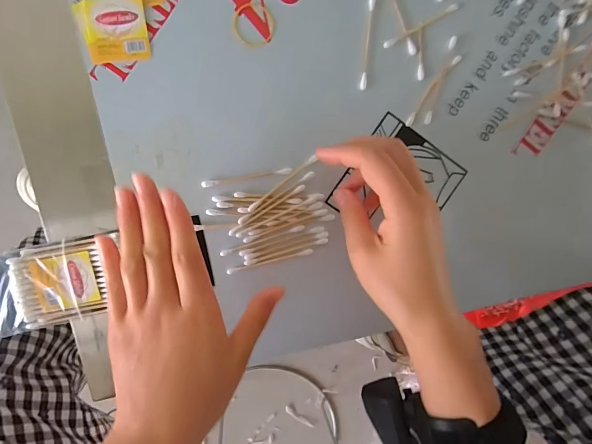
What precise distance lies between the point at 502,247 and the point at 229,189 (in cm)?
32.0

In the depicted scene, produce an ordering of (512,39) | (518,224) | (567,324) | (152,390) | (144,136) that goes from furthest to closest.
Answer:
(518,224), (567,324), (512,39), (144,136), (152,390)

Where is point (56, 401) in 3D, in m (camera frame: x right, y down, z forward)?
(-0.220, 0.165, 0.300)

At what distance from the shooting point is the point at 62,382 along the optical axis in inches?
12.43

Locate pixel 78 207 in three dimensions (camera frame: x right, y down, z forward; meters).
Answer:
(-0.167, -0.011, 0.255)

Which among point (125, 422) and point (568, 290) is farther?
point (568, 290)

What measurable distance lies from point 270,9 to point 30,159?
21.4cm

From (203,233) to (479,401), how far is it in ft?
0.724

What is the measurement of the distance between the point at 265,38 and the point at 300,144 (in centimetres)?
8.5

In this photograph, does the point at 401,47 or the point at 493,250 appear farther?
the point at 493,250

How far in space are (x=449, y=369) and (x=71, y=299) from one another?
10.70 inches

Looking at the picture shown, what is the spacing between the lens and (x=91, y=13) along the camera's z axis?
0.244 metres

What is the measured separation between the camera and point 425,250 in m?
0.215

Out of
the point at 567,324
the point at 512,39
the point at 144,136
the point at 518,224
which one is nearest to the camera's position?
the point at 144,136

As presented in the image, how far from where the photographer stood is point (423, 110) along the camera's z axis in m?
0.291

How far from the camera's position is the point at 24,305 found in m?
0.248

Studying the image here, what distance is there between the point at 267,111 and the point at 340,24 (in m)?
0.088

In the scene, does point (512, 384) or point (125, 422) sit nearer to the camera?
point (125, 422)

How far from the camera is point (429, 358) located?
0.216 metres

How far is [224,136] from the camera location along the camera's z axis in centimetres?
26.9

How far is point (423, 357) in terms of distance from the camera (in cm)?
21.8

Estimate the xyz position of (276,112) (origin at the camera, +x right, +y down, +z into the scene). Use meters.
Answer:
(-0.016, -0.086, 0.272)

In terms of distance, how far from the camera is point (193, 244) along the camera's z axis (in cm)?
21.6
